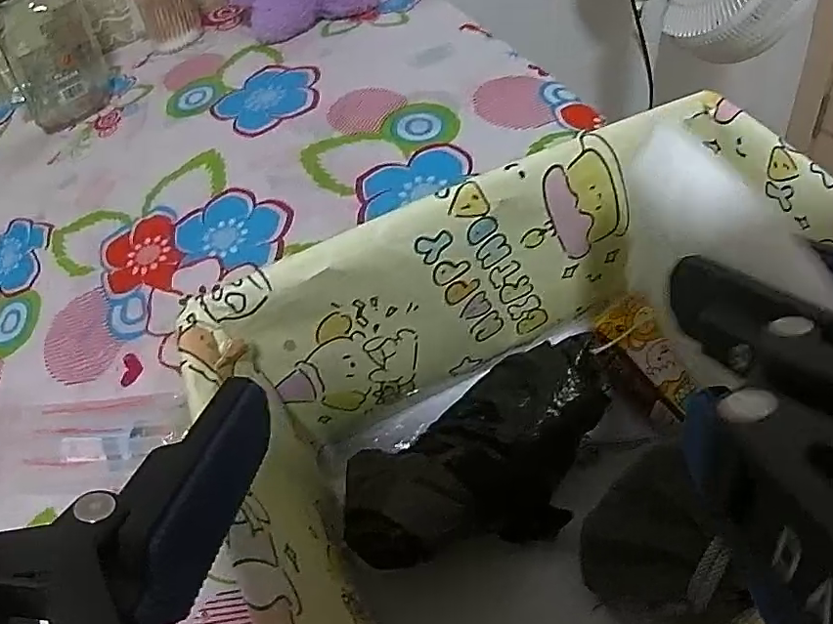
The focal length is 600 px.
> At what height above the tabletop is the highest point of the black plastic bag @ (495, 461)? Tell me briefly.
Its top is 5.1 centimetres up.
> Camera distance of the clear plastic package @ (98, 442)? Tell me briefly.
Its depth is about 22.2 centimetres.
